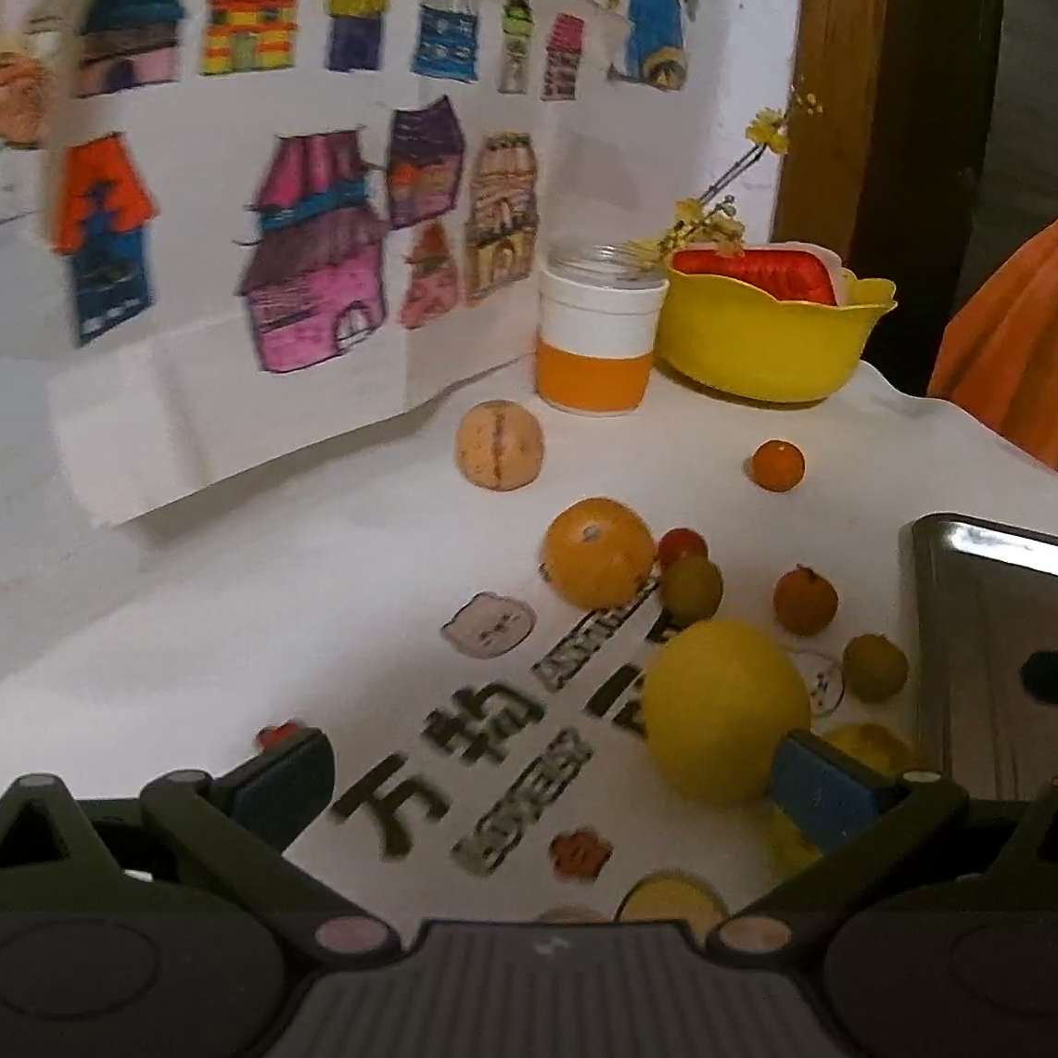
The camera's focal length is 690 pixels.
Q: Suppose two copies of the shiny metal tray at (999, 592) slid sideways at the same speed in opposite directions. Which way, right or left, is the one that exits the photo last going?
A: Left
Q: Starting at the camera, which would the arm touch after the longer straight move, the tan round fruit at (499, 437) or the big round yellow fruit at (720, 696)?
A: The tan round fruit
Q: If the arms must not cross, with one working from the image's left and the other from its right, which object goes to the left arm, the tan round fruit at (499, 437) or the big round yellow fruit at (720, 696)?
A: The tan round fruit
